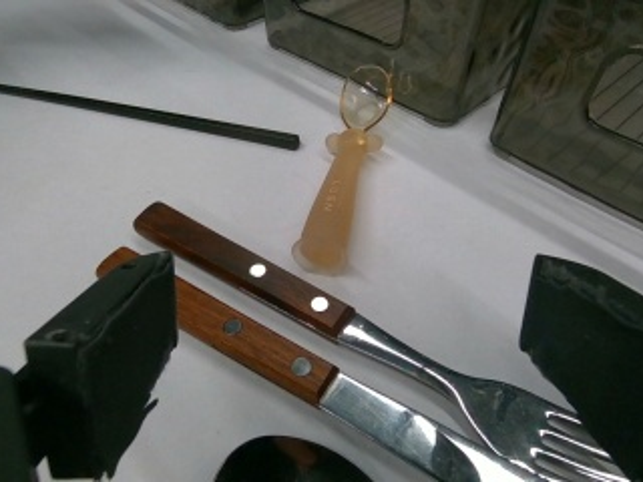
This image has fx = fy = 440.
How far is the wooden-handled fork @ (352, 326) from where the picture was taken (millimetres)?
I'd estimate 146 millimetres.
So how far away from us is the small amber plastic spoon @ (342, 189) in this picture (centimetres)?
The depth is 18.3 centimetres.
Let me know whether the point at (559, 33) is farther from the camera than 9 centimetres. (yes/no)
yes
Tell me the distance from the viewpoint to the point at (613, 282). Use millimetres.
That's 79 millimetres.
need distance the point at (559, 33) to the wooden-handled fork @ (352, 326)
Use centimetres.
Approximately 13.2 centimetres.
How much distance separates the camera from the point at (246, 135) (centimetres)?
It's roughly 22.4 centimetres from the lens.
